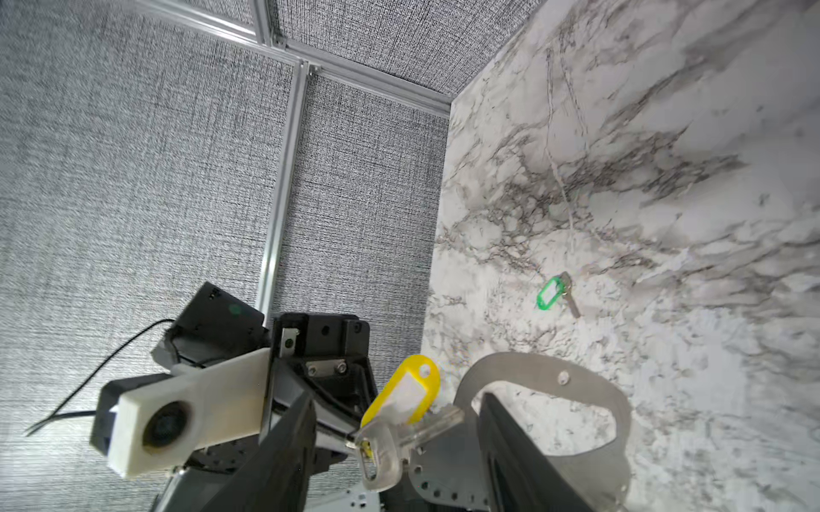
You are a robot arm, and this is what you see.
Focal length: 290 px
1. Which direction, right or left, in the image should the green tag at column 551, row 294 be carried to place it onto the yellow plastic tag at column 402, row 402?
Left.
2. If the green tag at column 551, row 294 were moved slightly leftward in the frame, would it get farther from the yellow plastic tag at column 402, row 402 in the image?
No.
